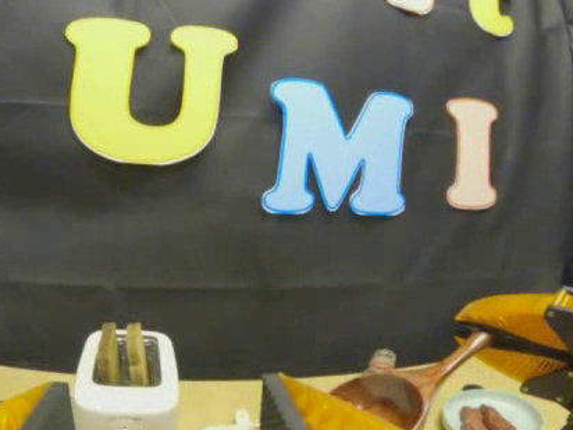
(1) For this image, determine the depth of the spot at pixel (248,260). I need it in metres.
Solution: about 0.908m
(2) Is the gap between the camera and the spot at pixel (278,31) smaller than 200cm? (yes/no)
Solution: yes
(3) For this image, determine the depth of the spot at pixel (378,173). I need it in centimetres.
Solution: about 98.6cm
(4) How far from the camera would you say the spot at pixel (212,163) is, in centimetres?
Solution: about 85.7cm
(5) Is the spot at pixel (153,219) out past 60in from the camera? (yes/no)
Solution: no
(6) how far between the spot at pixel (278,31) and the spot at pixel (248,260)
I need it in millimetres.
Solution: about 554mm
